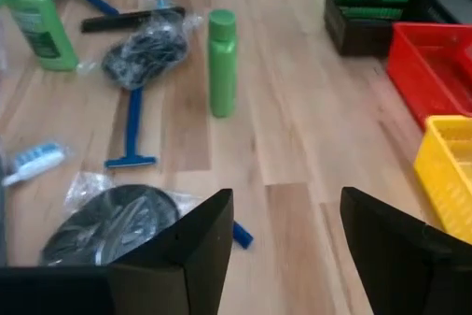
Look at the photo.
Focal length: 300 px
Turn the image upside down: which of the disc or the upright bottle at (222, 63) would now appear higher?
the disc

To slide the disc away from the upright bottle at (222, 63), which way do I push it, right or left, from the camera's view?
left

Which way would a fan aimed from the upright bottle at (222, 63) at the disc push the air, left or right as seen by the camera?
left

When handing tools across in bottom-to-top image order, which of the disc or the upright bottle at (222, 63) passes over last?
the upright bottle

